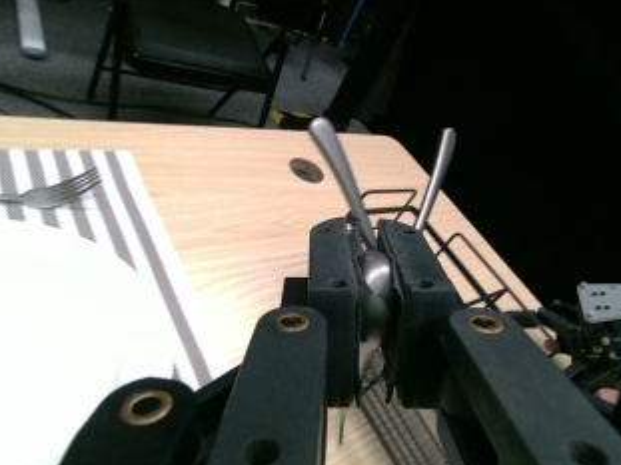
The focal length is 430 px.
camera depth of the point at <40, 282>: 307 millimetres
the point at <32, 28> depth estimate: 1550 millimetres
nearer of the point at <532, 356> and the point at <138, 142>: The point at <532, 356>
